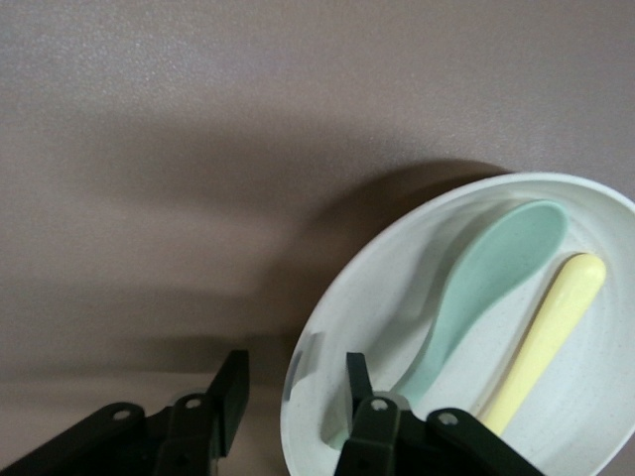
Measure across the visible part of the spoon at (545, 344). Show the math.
Real size ≈ 1.8 cm
Opposite edges: (527, 333), (556, 351)
Size in the image = √((556 - 527)² + (351 - 333)²) = 34 px
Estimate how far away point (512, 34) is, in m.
0.153
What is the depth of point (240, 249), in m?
0.155
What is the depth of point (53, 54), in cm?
12.2
